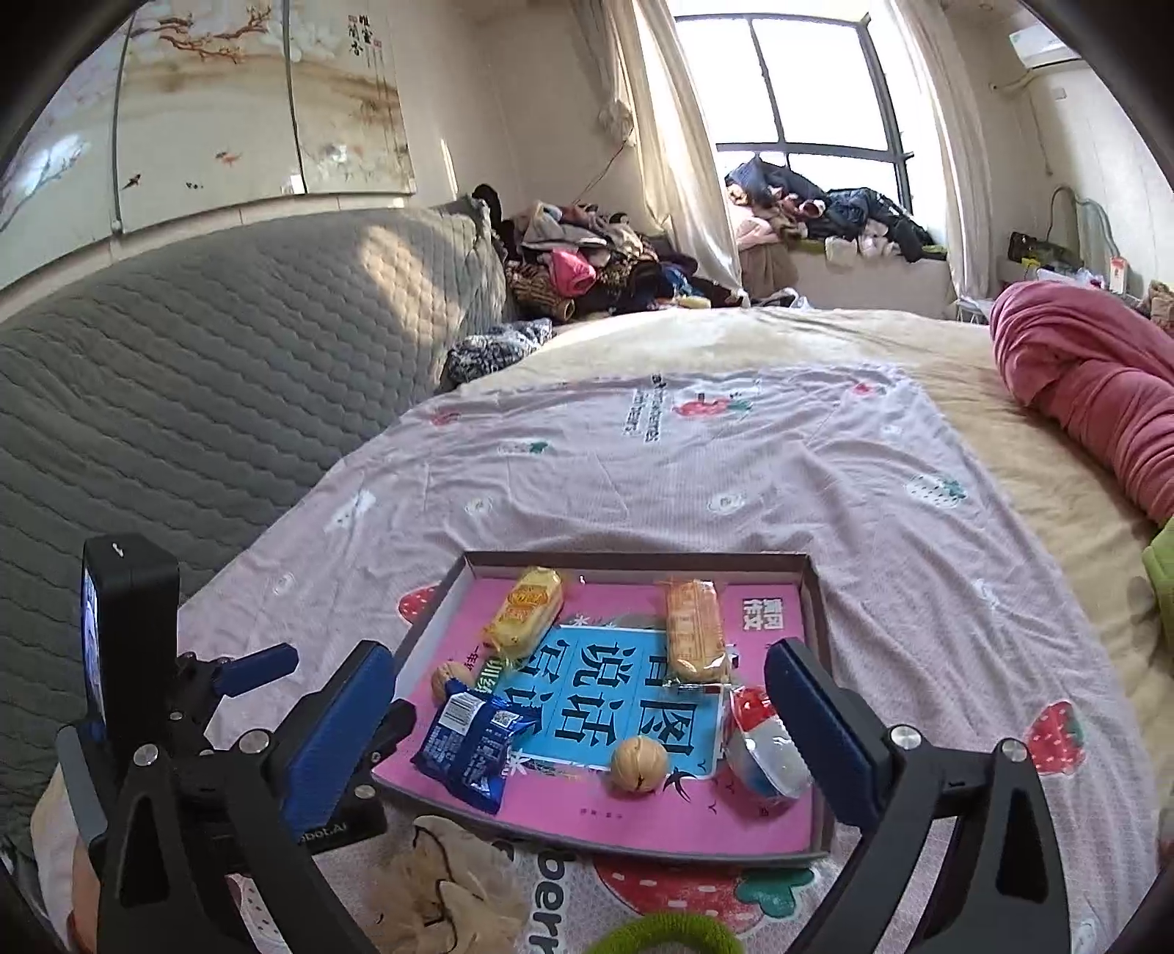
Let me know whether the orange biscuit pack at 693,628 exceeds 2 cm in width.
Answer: yes
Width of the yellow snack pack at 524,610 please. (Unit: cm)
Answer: The yellow snack pack at 524,610: about 4.2 cm.
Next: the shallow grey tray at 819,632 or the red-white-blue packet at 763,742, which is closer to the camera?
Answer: The red-white-blue packet is in front.
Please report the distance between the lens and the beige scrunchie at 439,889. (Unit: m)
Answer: It's 0.155 m away.
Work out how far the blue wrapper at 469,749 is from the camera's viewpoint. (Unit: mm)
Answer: It's roughly 244 mm from the lens.
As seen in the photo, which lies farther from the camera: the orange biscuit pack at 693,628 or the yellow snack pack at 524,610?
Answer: The yellow snack pack sits farther back.
